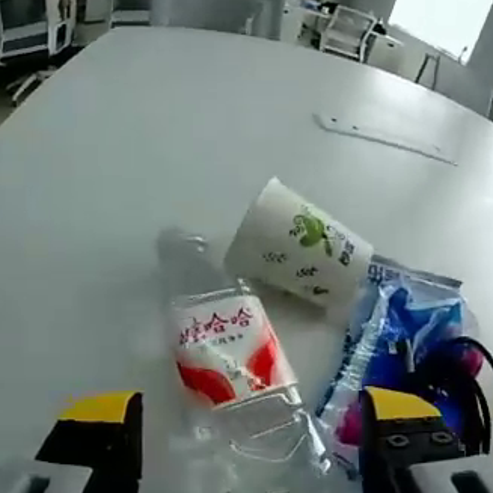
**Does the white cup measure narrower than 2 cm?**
No

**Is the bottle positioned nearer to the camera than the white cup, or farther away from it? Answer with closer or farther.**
Closer

